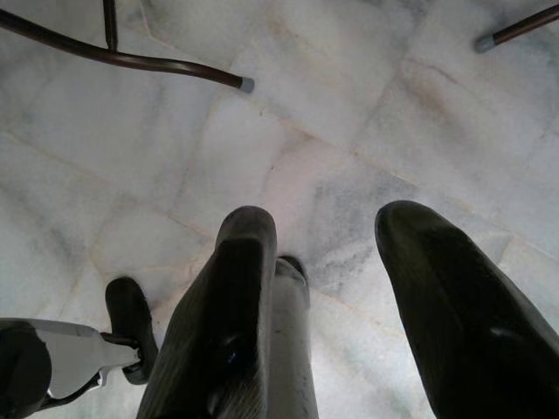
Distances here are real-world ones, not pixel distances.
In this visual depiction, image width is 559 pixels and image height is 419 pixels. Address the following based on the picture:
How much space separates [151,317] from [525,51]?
835 millimetres

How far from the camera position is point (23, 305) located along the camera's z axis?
2.194 ft

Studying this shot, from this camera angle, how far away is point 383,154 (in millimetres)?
632

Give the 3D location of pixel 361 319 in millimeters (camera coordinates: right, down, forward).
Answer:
(145, 202, 621)

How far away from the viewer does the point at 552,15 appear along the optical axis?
54.9 centimetres

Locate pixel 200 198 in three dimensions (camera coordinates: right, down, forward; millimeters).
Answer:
(-147, -13, 653)

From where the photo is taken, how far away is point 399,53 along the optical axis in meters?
0.642

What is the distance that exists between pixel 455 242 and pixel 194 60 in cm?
69.3

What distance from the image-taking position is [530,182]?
0.613m

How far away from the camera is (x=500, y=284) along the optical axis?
6.4 centimetres

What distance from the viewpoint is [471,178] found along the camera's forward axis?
0.620 m

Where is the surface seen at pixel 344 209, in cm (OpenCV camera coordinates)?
(11.7, 0.8, 63.2)

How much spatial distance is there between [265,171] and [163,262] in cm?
25.4

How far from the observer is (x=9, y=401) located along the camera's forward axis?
0.989 feet

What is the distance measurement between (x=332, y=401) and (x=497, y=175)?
0.498m

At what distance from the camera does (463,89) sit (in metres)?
0.629

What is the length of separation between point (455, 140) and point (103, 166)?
2.154 feet

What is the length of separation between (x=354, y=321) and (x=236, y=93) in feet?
1.547
